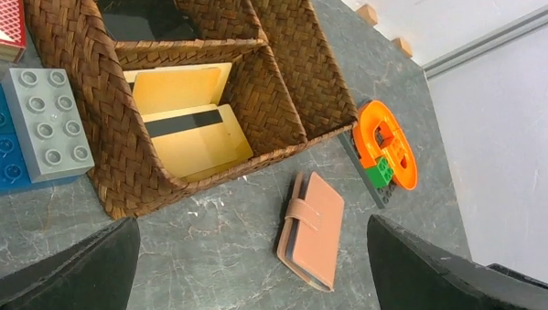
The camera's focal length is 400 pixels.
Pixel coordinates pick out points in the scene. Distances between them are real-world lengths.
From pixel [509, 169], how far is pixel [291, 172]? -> ~56.1cm
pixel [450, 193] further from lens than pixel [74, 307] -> yes
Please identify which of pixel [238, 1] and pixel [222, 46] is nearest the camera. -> The nearer one is pixel [222, 46].
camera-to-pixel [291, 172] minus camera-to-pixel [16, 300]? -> About 36.2cm further away.
